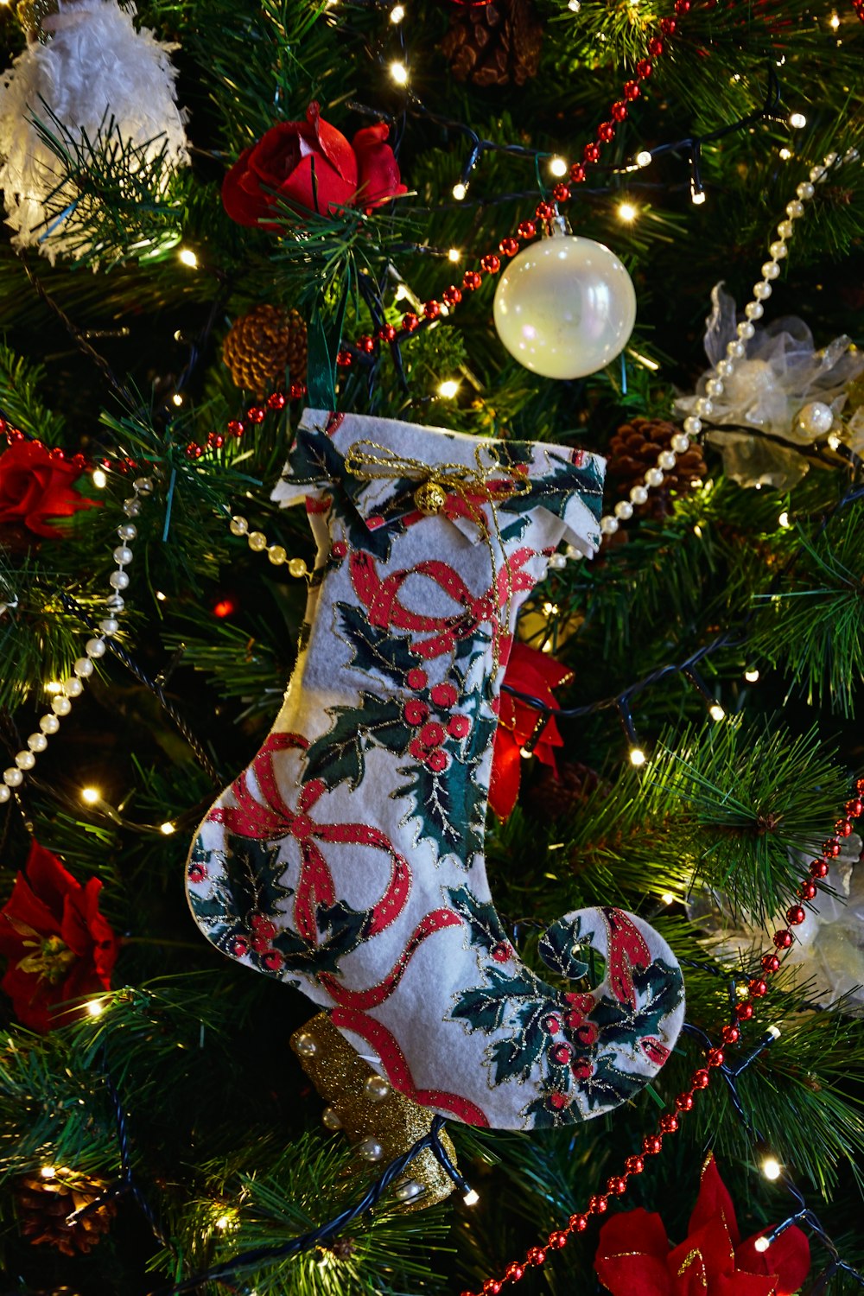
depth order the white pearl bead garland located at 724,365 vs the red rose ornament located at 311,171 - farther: The white pearl bead garland.
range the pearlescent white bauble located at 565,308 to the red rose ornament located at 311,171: 0.120 m.
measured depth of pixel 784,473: 0.682 m.
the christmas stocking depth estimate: 0.577 m.
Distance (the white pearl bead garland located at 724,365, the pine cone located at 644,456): 0.055 m.
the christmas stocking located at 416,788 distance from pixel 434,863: 0.031 m.
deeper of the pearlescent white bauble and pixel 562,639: Pixel 562,639.
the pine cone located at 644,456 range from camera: 0.680 m.
